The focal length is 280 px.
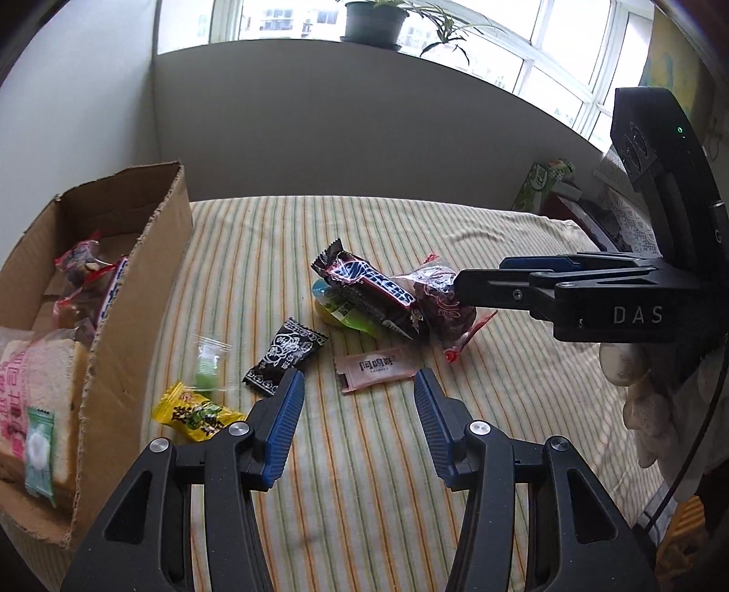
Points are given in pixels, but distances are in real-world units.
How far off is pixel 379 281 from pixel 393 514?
5.16 inches

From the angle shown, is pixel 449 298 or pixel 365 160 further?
pixel 365 160

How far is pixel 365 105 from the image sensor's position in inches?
21.08

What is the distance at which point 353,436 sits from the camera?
13.5cm

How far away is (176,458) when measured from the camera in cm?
6.2

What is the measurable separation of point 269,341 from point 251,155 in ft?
1.94

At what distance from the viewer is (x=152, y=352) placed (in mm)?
136

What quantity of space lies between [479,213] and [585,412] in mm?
259

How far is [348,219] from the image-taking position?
0.25 meters

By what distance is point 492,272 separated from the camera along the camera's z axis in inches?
4.82

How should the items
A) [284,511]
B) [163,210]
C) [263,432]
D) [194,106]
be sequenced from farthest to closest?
1. [194,106]
2. [163,210]
3. [284,511]
4. [263,432]

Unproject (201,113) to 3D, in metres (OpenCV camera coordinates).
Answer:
(-0.353, -0.424, 0.448)

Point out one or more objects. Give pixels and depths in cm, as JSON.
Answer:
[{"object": "black candy", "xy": [285, 355], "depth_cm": 14.8}, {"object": "open cardboard box", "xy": [137, 283], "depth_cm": 11.0}, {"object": "green carton", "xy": [542, 182], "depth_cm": 71.0}, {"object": "green jelly cup", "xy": [342, 312], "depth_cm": 16.1}, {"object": "yellow candy", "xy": [198, 412], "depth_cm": 11.2}, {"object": "pink-brown packet", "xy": [378, 367], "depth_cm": 16.1}]

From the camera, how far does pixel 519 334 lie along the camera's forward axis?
0.663ft

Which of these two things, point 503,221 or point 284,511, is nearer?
point 284,511

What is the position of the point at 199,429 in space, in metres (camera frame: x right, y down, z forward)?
(-0.076, 0.060, 0.107)

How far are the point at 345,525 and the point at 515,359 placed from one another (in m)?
0.16

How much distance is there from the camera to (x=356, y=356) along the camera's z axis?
164 mm
